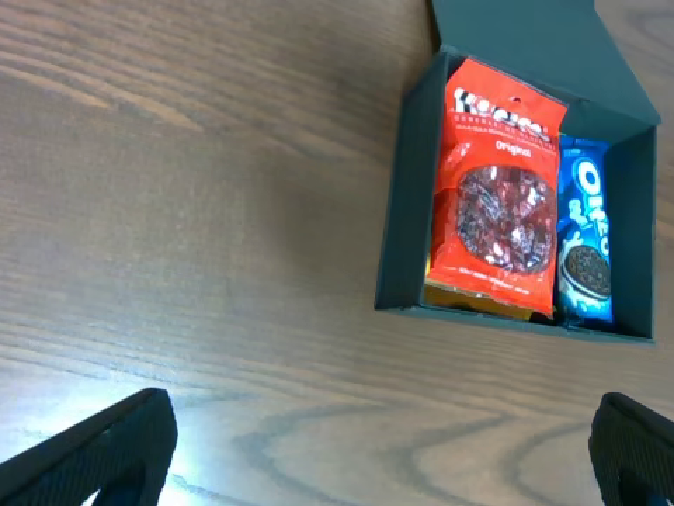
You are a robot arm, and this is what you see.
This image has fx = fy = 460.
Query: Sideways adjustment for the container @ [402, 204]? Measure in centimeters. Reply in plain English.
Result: In the left-right direction, the container @ [402, 204] is displaced from the claw by 1.7 cm right.
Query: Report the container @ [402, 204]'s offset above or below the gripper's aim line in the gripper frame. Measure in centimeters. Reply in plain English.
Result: For the arm to point straight at the container @ [402, 204], its up/down shift in the gripper's own frame is 4.8 cm down.
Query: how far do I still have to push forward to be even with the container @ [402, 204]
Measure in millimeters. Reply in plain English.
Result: Projected onto the approach axis, the distance from the fingertips to the container @ [402, 204] comes to 258 mm.
